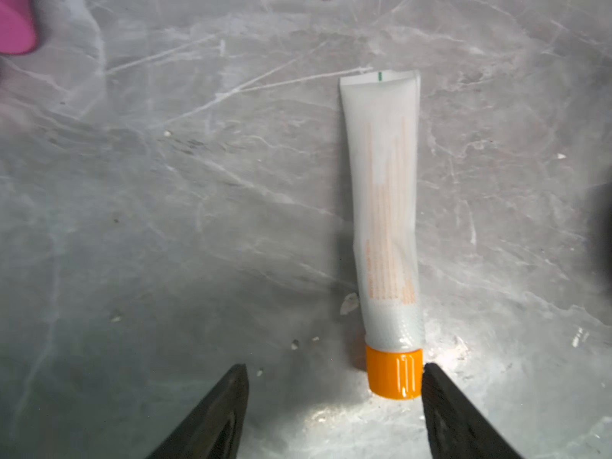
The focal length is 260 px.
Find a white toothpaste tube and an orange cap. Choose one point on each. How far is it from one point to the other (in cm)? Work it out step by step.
White toothpaste tube: at (376, 128), depth ≈ 15.1 cm
Orange cap: at (394, 370), depth ≈ 12.0 cm
Offset across the image ≈ 11.8 cm
Depth offset = 15.1 - 12.0 = 3.1 cm
Distance = √(offset across the image² + depth offset²) = √(11.8² + 3.1²) = 12.2 cm
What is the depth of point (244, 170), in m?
0.149
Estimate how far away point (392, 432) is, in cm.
13.9
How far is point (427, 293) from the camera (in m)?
0.153
